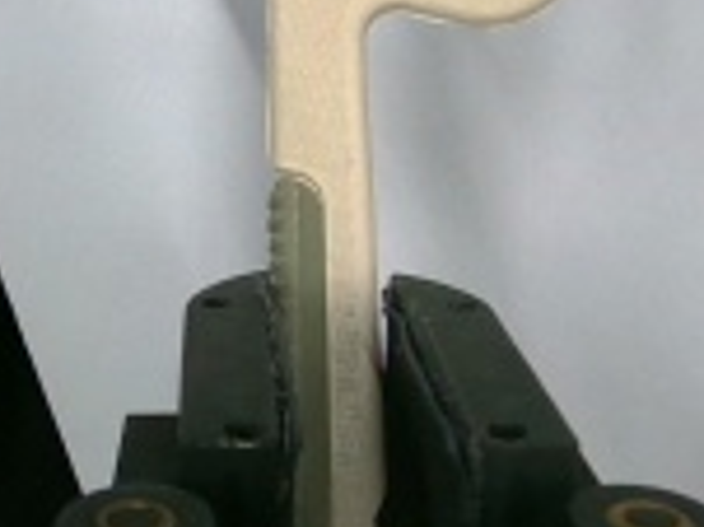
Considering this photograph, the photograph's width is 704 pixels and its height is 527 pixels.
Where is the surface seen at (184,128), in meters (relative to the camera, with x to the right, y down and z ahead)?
(-0.024, -0.019, 0.141)

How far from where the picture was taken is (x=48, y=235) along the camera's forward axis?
0.453ft

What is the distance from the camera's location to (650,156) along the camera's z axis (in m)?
0.142

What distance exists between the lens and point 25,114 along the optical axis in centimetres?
14.1

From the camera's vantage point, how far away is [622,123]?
143 mm

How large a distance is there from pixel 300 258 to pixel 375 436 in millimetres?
17

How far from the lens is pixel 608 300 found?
0.454 feet

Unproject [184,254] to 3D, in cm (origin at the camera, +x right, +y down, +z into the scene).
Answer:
(-2.3, -0.1, 13.8)

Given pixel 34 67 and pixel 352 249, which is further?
pixel 34 67

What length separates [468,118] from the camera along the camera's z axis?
0.142m

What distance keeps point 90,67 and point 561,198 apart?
0.068 m

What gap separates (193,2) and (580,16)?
0.054 metres

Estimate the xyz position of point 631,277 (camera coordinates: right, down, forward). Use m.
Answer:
(0.037, 0.002, 0.139)

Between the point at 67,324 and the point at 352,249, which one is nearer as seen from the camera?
the point at 352,249

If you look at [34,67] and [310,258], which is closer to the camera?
[310,258]

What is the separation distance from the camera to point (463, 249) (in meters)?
0.139

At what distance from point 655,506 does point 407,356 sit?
2.4cm

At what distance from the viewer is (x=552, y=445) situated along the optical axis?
75mm

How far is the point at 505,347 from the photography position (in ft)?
0.288

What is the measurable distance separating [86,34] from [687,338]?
0.303 ft
